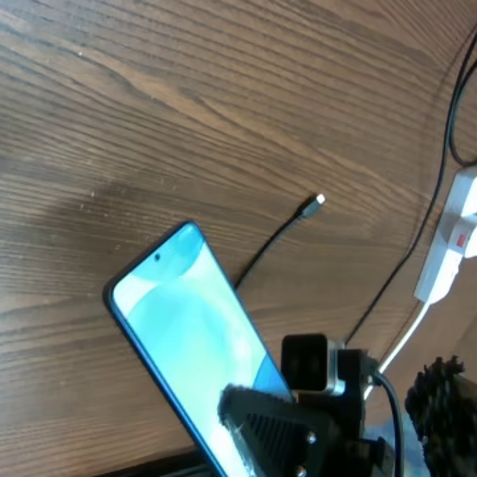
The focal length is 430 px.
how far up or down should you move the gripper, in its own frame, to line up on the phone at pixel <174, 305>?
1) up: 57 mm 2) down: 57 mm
2
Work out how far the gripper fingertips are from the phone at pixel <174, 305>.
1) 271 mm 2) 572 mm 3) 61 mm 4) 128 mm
4
